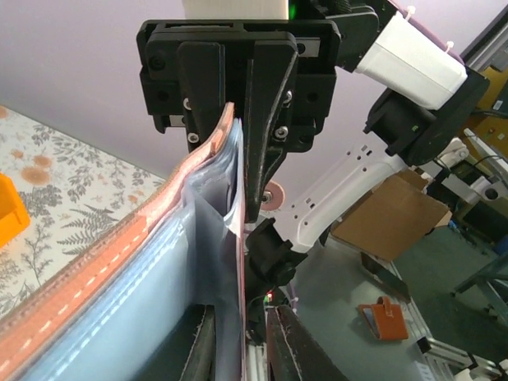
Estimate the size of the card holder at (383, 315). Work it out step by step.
Real span ≈ 8.0 cm
Edge pixels: (377, 302), (391, 340)
Apparent span = √((391 − 377)² + (340 − 302)²) = 40 px
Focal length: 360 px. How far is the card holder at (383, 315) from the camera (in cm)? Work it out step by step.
Distance = focal length × real span / apparent span = 360 × 8.0 / 40 = 72.0 cm
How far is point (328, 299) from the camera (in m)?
0.74
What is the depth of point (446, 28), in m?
0.68
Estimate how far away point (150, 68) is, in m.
0.17
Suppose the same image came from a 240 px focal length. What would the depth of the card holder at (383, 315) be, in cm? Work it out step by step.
Distance = focal length × real span / apparent span = 240 × 8.0 / 40 = 48.0 cm
